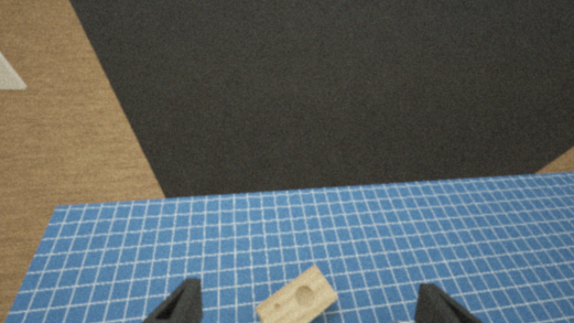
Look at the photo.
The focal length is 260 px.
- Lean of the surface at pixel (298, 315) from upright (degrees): 90°
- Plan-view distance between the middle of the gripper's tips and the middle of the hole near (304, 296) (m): 0.073 meters
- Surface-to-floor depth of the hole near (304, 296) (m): 0.008 meters
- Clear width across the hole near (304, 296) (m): 0.025 meters
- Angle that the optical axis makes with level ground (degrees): 52°
